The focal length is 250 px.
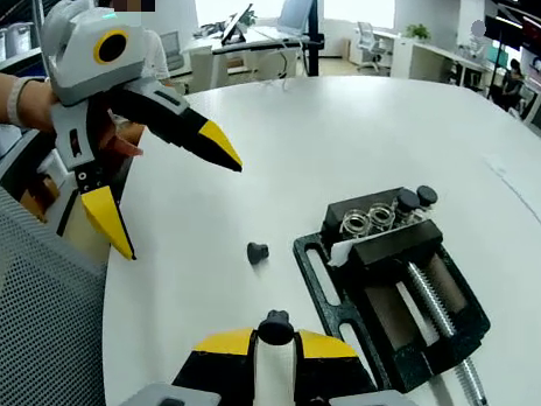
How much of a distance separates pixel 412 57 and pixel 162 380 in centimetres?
394.4

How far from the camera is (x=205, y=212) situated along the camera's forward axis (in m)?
0.246

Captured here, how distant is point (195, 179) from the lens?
0.943ft

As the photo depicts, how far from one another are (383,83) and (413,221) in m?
0.568

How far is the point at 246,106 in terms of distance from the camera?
446 millimetres

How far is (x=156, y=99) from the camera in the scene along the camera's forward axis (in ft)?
0.595

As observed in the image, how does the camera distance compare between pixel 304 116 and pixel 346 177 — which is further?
pixel 304 116

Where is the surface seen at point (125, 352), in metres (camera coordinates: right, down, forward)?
(-0.113, 0.115, 0.142)

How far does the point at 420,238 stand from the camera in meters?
0.157

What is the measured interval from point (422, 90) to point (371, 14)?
4.324 m

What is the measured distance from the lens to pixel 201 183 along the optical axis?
0.281m

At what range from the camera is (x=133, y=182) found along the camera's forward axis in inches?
11.54

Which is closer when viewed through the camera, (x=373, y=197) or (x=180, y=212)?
(x=373, y=197)

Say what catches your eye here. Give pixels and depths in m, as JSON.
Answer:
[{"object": "stopper", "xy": [274, 324], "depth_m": 0.114}, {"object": "vise", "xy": [395, 307], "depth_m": 0.139}]

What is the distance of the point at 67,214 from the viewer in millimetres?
1307

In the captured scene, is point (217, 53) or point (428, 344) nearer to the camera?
point (428, 344)

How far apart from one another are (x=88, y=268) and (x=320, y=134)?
1.137 feet

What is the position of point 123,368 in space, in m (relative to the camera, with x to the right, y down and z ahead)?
(-0.113, 0.125, 0.132)
